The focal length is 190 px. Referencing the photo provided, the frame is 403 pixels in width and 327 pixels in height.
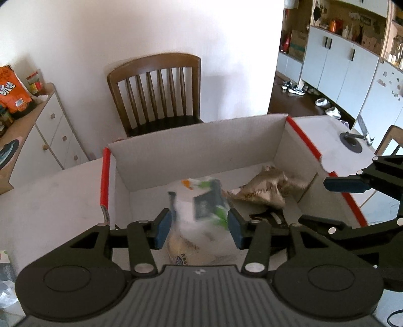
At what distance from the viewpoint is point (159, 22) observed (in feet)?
2.150

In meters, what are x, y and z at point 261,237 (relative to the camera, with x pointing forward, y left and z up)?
(0.082, -0.029, -0.033)

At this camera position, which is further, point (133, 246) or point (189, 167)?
point (189, 167)

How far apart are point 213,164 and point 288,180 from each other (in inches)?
4.84

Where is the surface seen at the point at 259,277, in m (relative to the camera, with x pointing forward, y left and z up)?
(0.055, -0.021, -0.038)

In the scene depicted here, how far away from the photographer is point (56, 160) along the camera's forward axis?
62.4 centimetres

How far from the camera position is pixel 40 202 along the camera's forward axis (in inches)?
11.31

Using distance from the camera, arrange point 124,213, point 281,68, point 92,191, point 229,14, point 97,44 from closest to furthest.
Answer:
point 124,213
point 92,191
point 97,44
point 229,14
point 281,68

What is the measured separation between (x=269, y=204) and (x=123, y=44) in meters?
0.873

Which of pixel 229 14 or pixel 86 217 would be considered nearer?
pixel 86 217

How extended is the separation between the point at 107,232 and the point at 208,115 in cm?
114.6

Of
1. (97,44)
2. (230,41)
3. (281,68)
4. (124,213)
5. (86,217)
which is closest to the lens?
(124,213)

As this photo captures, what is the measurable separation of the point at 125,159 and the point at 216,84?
924 mm

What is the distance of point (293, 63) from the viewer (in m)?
2.092

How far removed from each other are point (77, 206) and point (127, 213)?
0.121m

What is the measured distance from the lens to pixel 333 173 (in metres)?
0.195

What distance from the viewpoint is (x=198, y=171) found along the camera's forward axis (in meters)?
0.310

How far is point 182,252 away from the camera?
20.0cm

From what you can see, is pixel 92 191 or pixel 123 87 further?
pixel 123 87

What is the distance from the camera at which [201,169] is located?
0.309 m

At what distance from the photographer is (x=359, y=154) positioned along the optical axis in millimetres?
365

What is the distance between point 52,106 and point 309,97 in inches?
105.98

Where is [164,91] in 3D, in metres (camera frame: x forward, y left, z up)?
(0.918, 0.181, 0.399)
